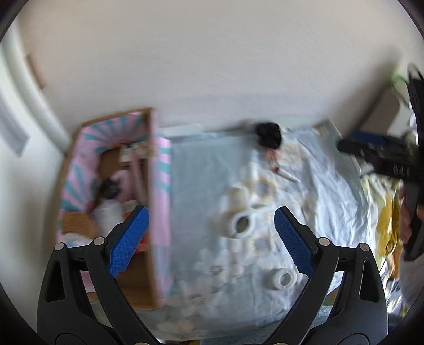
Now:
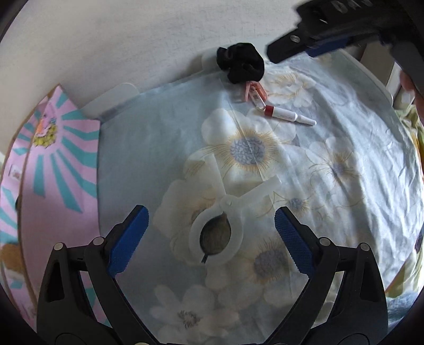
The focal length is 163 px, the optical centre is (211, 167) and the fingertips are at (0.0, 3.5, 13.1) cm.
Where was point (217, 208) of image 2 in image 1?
[244, 213]
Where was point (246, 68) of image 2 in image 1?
[271, 141]
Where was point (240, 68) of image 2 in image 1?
[267, 140]
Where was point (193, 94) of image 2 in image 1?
[237, 146]
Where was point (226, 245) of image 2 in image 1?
[243, 230]
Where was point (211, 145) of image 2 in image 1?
[244, 181]
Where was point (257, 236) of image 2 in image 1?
[258, 229]
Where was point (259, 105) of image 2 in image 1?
[272, 164]
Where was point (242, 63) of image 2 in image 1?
[269, 137]
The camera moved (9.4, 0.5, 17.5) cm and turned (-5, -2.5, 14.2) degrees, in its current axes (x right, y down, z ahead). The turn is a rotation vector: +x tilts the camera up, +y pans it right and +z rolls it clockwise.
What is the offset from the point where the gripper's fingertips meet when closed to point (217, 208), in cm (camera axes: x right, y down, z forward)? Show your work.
Same point in image 1: (244, 213)
Lens distortion: too large to triangulate
Estimated depth: about 15.8 cm
Right of the camera = (x - centre x) * depth / focal length = (217 - 211) * 15.8 / 163 = 0.6 cm
Down from the camera = (y - centre y) * depth / focal length = (208 - 167) * 15.8 / 163 = 4.0 cm
From the fingertips = (right, down, depth) - fingertips = (0.6, 4.0, 15.8) - (0.0, 3.5, 13.1) = (0.6, 0.5, 2.7) cm
If I closed now, would that point be between the fingertips? no
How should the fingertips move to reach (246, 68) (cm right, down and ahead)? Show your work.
Same point in image 1: (271, 141)
Lens distortion: too large to triangulate
Estimated depth: about 19.3 cm
Right of the camera: about 4.9 cm
Down from the camera: about -13.7 cm
From the fingertips = (right, down, depth) - fingertips = (4.9, -13.7, 19.3) - (0.0, 3.5, 13.1) = (4.9, -17.2, 6.2) cm
If I closed now, would that point be between the fingertips? no
